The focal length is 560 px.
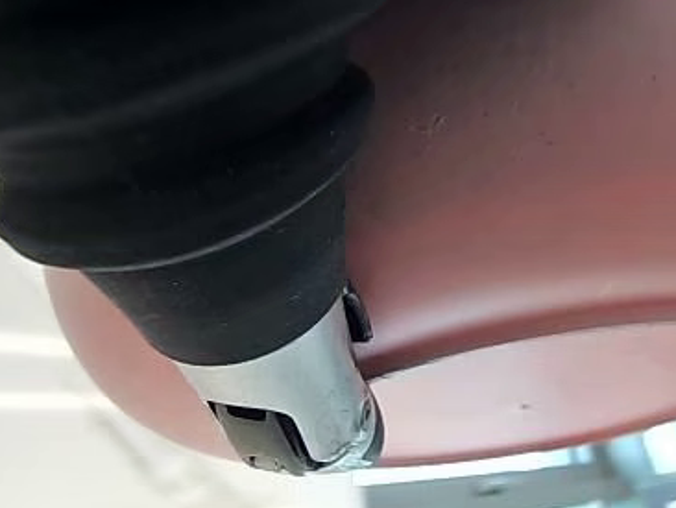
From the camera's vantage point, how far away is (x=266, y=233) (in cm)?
7.1

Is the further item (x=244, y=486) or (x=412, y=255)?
(x=244, y=486)

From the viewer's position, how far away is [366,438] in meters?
0.118

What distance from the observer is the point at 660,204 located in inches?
3.47

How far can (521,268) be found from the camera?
0.094 meters

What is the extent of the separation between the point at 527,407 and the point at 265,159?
0.154 metres

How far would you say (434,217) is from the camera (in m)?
0.092

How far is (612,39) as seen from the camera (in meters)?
0.084

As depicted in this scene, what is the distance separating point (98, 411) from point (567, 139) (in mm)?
645

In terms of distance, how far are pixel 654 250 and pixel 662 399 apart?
0.108m

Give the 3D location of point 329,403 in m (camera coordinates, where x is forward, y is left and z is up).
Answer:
(0.102, 0.001, -0.028)

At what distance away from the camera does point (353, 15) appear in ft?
0.198

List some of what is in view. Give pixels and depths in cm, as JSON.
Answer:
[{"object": "plate", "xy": [645, 213], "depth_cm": 8.9}]

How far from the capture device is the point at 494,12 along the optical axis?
8.7 centimetres

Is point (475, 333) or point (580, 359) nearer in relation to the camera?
point (475, 333)

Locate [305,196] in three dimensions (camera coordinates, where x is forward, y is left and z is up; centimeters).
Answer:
(6.6, 0.4, 0.7)

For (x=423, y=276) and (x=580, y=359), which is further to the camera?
(x=580, y=359)
